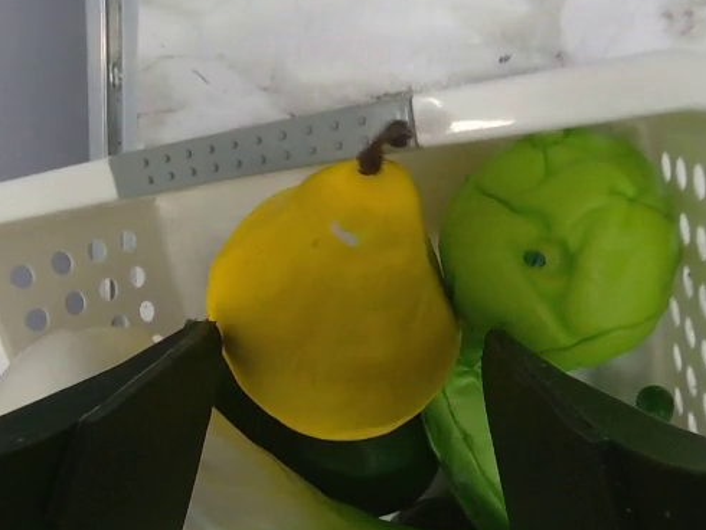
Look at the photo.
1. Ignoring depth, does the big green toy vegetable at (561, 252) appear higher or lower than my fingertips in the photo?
higher
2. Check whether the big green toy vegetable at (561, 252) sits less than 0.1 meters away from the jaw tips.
yes
